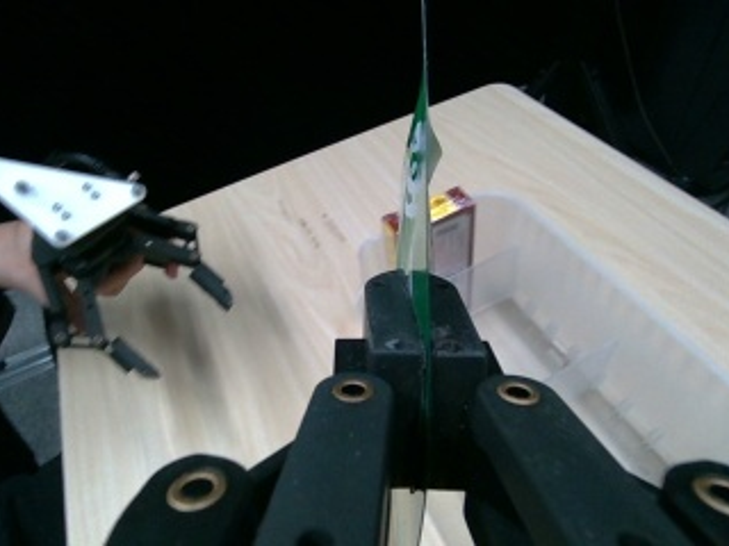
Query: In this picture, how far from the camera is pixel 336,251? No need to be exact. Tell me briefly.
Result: Looks like 49 centimetres.
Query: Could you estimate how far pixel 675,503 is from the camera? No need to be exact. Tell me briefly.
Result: About 5 centimetres.
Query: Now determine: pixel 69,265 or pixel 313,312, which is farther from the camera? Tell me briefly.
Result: I'd go with pixel 313,312.
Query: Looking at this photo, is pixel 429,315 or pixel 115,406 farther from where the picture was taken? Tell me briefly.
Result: pixel 115,406
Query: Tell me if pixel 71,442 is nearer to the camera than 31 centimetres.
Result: no
